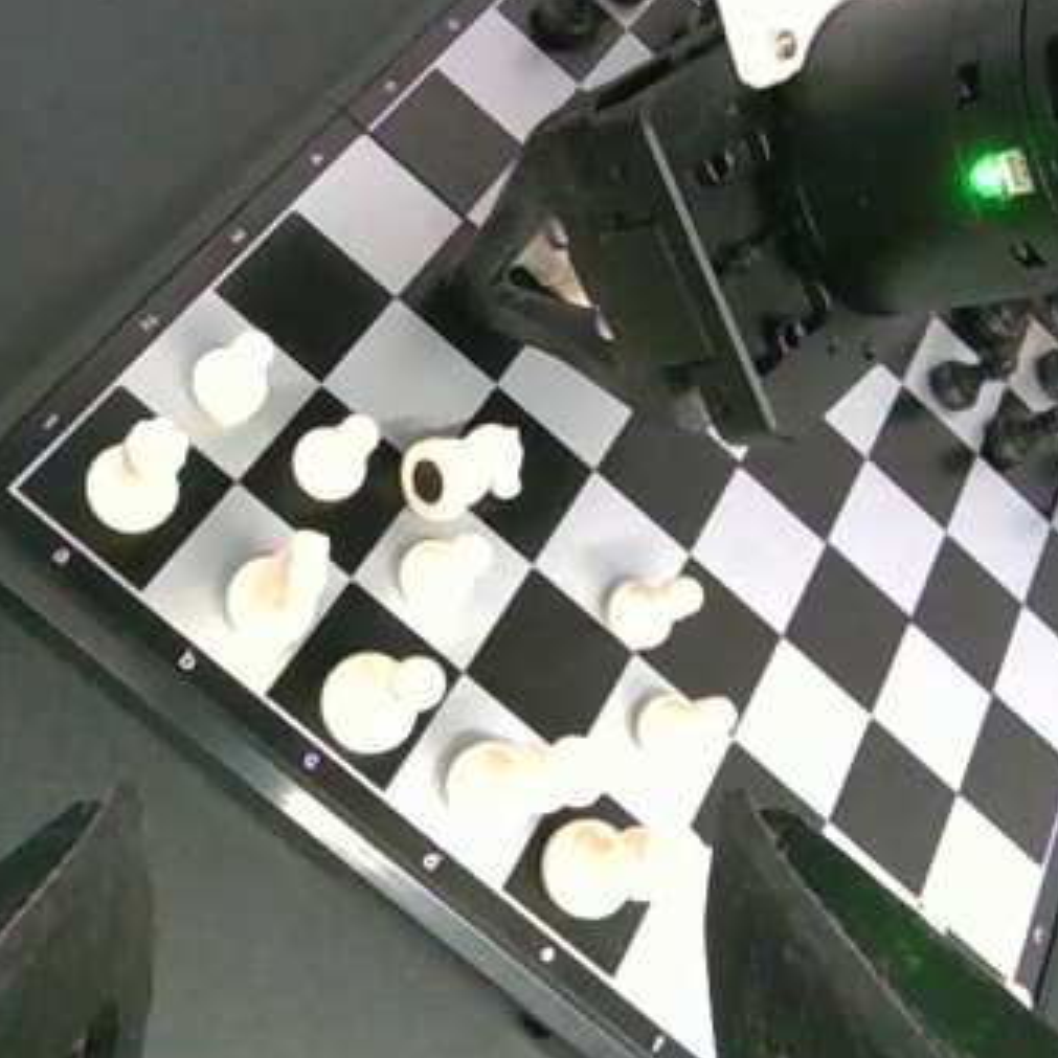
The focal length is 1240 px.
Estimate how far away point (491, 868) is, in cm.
25.1
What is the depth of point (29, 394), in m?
0.25
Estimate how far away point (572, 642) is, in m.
0.28
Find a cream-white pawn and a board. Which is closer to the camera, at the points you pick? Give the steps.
Cream-white pawn: pixel (133, 475), depth ≈ 24.3 cm
Board: pixel (915, 632), depth ≈ 32.2 cm
Depths: 24.3 < 32.2
Closer: cream-white pawn
